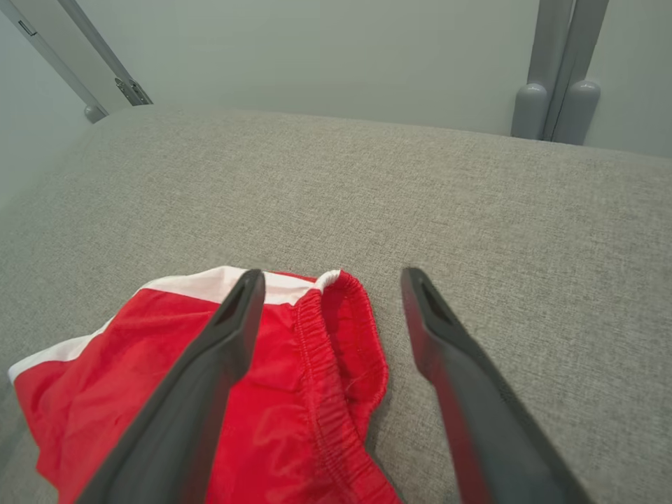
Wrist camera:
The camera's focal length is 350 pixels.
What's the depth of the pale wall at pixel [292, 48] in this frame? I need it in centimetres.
55.8 cm
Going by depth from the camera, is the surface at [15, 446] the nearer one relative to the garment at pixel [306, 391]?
no
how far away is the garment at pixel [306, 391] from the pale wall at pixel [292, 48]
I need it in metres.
0.570 m
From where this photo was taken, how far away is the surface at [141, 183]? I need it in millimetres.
328 mm
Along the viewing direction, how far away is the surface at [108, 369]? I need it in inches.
7.0 in
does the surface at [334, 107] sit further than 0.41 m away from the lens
yes
